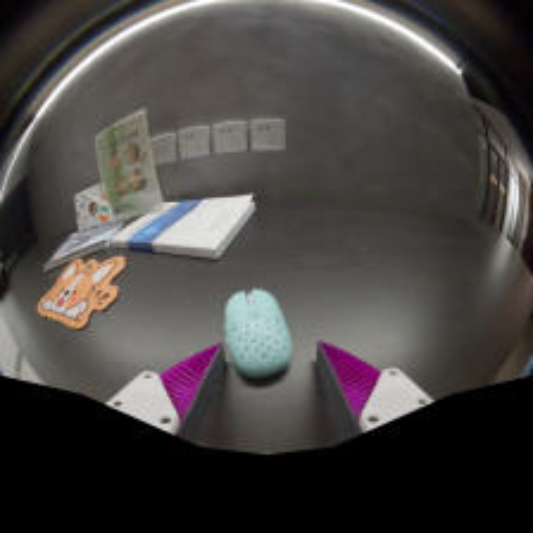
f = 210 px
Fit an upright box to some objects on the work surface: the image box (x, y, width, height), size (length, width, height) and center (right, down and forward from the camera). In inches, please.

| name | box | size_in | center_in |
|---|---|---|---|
| mint green computer mouse | [224, 288, 69, 90] | [3.8, 2.3, 1.3] | [-0.4, 2.6, 7.8] |

